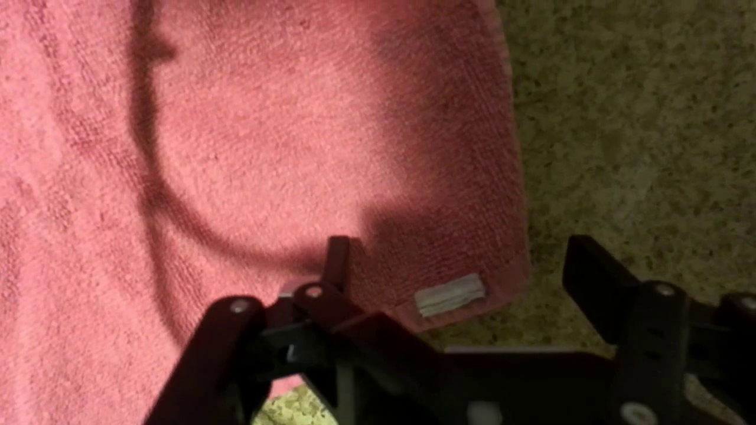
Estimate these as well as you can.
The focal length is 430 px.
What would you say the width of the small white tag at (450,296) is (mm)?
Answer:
About 10 mm.
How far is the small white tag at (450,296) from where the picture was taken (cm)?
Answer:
Looks like 15.8 cm.
